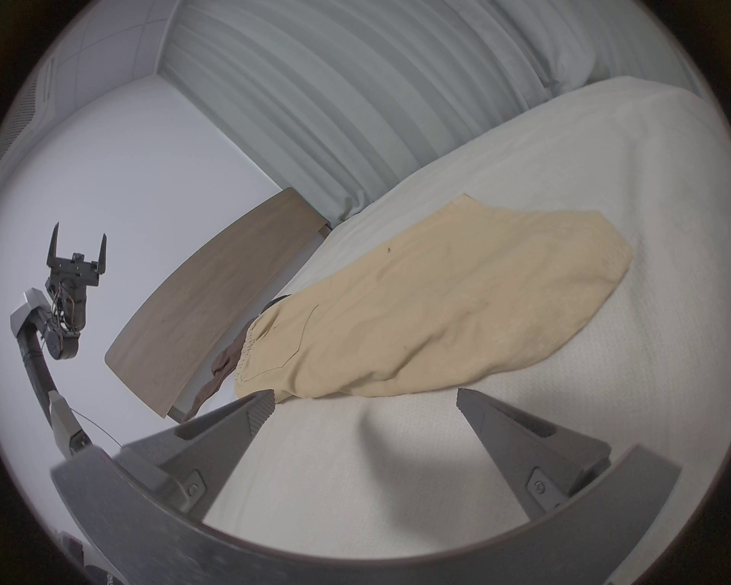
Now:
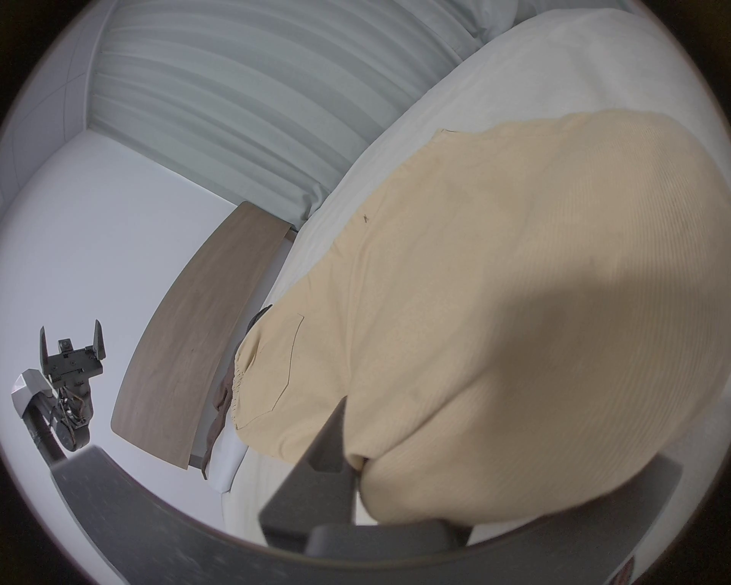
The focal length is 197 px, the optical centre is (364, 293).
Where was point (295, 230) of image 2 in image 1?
[329, 227]
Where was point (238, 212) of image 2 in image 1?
[281, 196]
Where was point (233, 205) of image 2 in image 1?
[279, 187]
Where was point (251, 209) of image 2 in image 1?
[294, 196]
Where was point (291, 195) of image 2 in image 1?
[335, 194]
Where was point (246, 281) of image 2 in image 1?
[272, 263]
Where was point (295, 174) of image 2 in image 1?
[343, 176]
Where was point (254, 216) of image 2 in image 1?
[295, 203]
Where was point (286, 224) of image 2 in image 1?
[323, 220]
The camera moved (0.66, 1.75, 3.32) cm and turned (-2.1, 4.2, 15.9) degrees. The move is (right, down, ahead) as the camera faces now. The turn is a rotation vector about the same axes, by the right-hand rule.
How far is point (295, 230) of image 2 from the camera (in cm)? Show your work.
Same point in image 1: (329, 227)
Lens distortion: small
With the camera's turn undone = (329, 227) rotated by (2.1, -4.2, -15.9) degrees = (295, 232)
Disparity in y = 232 − 230 = 2 px, too small to triangulate
Depth ≈ 135.1 cm
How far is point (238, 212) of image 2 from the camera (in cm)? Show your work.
Same point in image 1: (281, 196)
Lens distortion: too large to triangulate
Depth ≈ 111.4 cm
